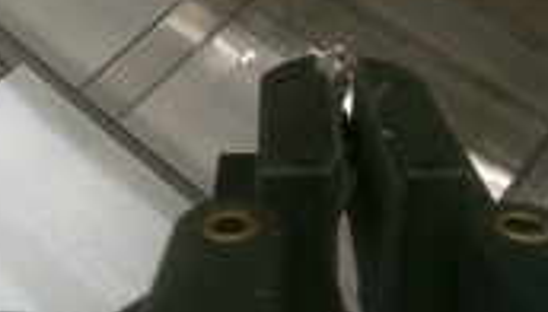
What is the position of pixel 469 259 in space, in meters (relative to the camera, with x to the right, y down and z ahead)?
(0.019, 0.010, 0.070)

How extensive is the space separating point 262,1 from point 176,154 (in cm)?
5.2

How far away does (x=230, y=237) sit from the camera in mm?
71

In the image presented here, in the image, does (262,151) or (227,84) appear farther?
(227,84)

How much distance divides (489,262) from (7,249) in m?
0.135

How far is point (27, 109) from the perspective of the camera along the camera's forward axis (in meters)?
0.190

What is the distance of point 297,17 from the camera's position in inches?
7.71

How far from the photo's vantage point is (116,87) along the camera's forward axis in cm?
19.3

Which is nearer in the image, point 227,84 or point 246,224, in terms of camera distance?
point 246,224

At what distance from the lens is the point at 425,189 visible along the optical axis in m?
0.075

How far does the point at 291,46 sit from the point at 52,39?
0.071 metres

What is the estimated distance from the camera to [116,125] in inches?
4.55

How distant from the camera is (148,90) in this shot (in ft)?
0.629

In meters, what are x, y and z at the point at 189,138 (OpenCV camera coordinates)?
(-0.023, -0.005, 0.185)

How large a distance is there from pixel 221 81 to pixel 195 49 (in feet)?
0.044

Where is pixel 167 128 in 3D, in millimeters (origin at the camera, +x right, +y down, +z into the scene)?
(-29, -8, 186)

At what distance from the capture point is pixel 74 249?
170 mm

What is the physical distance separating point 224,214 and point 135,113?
0.121m

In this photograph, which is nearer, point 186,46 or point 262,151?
point 262,151

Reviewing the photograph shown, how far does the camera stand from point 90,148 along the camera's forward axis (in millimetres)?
184

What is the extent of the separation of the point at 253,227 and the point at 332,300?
0.018 meters
